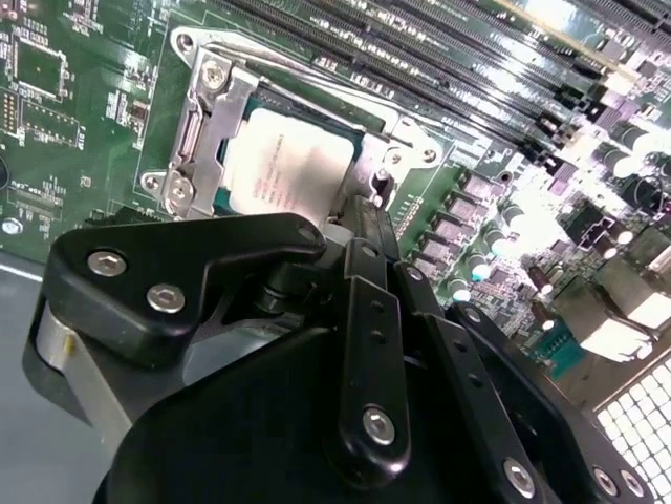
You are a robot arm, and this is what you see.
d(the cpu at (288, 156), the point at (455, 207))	6.9 cm
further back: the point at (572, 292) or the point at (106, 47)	the point at (572, 292)
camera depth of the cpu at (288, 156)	15.3 cm
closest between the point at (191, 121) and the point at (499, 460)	the point at (499, 460)
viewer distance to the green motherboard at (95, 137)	16.0 cm
